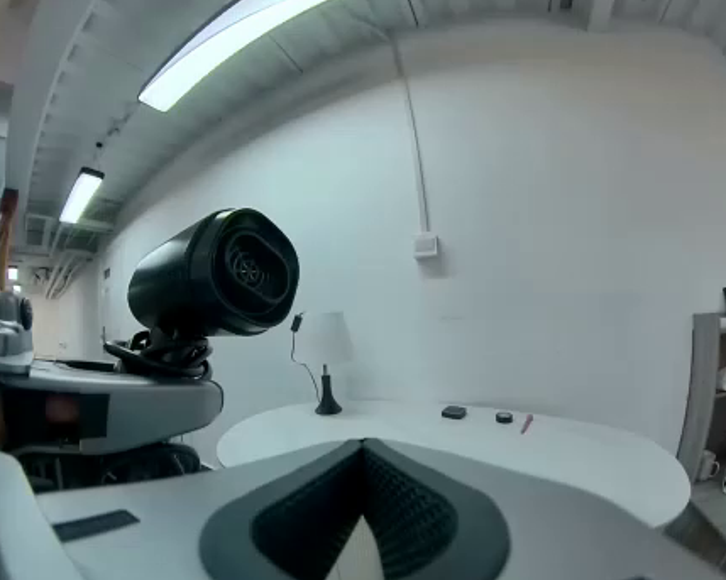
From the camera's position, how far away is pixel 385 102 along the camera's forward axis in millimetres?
1046

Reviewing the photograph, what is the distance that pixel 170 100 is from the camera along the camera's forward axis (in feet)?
3.353

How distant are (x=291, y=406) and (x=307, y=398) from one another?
163 mm

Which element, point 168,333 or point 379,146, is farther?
point 379,146

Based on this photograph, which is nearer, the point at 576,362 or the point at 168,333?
the point at 168,333

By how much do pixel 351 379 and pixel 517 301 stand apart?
694mm

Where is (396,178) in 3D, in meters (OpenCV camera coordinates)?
(0.137, -0.454, 0.996)

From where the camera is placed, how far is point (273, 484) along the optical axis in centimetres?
6.6

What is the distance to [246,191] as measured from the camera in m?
1.375

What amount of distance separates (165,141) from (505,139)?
8.057ft

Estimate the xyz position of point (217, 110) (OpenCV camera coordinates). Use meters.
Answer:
(-1.040, -1.316, 1.508)

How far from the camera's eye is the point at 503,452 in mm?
486

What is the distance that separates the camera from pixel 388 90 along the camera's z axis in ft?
3.424

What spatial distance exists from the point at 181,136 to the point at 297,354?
2.123 metres

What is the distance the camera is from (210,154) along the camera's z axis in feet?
5.264

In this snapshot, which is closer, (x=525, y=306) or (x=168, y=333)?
(x=168, y=333)

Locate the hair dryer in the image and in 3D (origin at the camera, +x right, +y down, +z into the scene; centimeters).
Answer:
(212, 274), at (-7.1, -0.8, 11.0)

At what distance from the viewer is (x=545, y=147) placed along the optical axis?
2.504 ft
